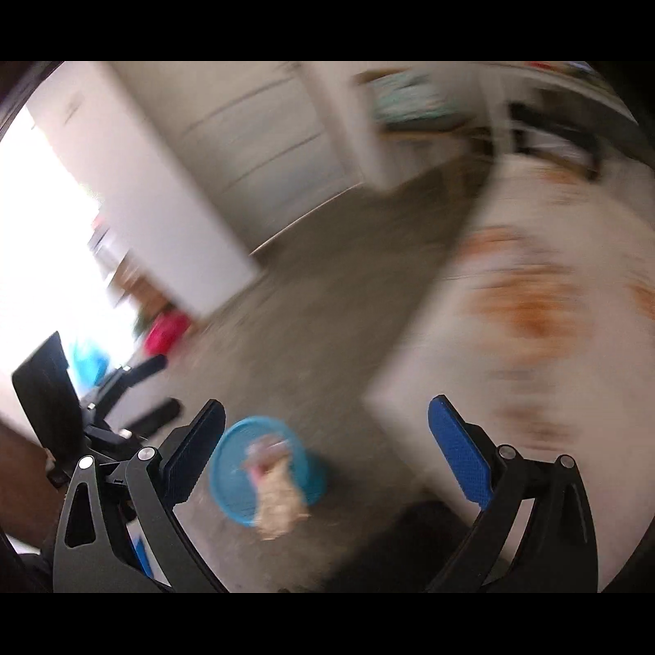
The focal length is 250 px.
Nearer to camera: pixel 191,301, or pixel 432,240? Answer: Pixel 432,240
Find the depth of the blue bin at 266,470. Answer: About 49.7 centimeters
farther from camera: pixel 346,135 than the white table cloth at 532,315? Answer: Yep
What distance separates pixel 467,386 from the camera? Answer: About 17.5 centimeters
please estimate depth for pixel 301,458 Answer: About 46.4 centimeters
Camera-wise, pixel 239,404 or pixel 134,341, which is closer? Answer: Pixel 239,404
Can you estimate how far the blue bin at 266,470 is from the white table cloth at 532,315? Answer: About 56.6 centimeters
